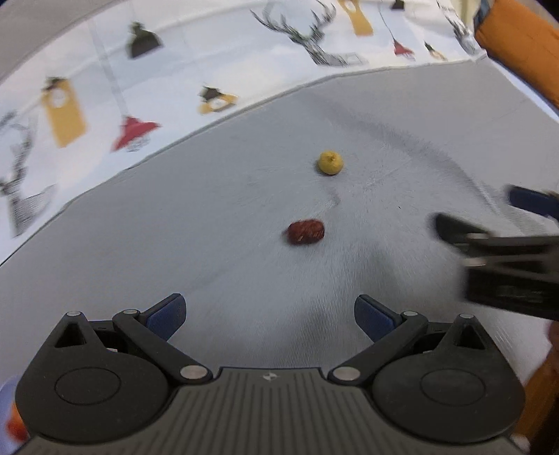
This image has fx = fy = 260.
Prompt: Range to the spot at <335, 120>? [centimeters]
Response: It's about 31.3 cm away.

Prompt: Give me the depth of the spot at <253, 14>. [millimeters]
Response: I'd say 349 mm.

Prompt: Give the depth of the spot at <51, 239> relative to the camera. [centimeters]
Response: About 25.6 cm from the camera.

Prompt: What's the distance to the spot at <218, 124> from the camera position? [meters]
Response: I'd say 0.336 m.

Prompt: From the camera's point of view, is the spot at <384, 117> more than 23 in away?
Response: No.

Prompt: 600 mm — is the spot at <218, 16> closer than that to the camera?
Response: Yes.

